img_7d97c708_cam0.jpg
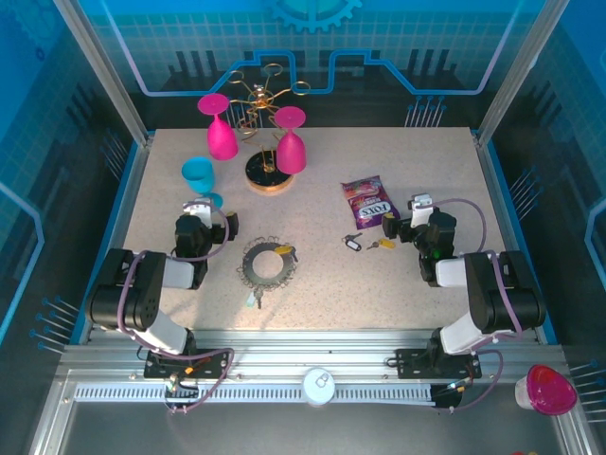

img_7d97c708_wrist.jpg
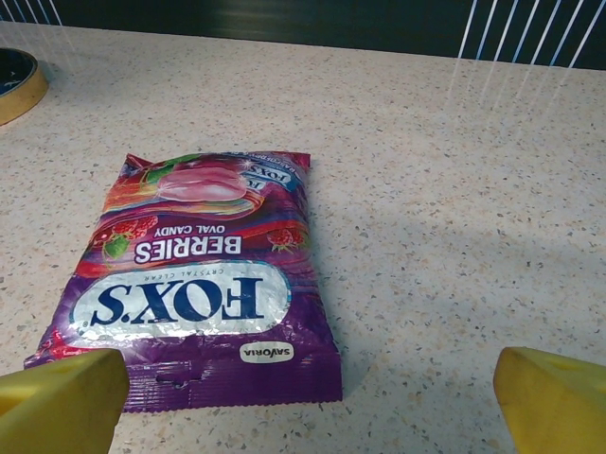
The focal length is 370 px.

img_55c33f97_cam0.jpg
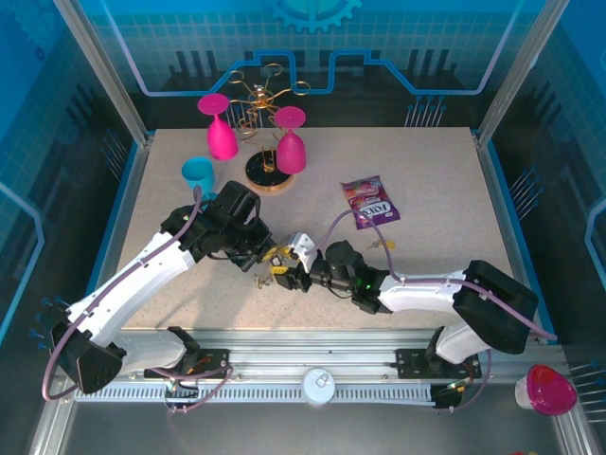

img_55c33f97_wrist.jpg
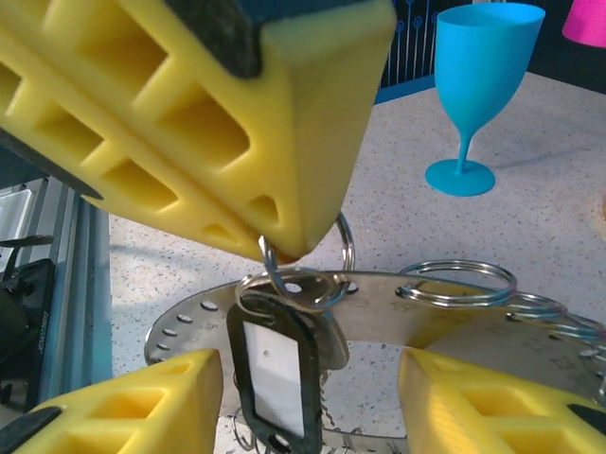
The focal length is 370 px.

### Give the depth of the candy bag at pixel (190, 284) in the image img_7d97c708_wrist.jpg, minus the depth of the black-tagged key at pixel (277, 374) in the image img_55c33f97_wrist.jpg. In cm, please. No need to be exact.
7

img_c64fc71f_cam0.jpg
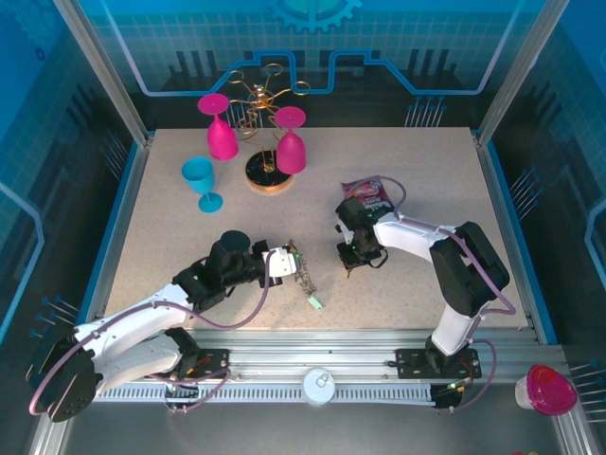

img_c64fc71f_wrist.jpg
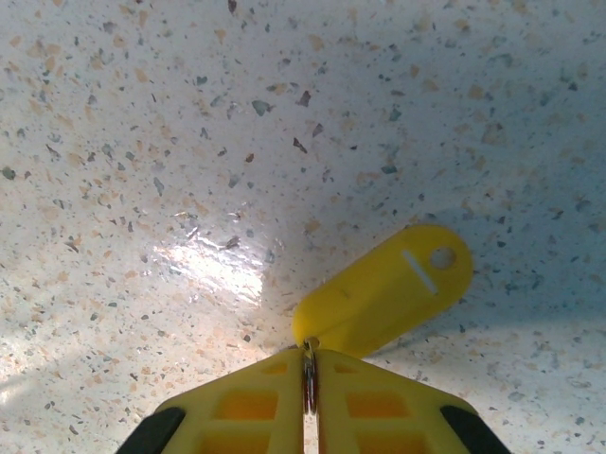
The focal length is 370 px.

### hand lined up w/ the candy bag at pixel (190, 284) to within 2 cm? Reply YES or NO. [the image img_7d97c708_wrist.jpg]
NO

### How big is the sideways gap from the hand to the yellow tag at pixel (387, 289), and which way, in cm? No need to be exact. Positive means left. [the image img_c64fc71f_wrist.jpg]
-2

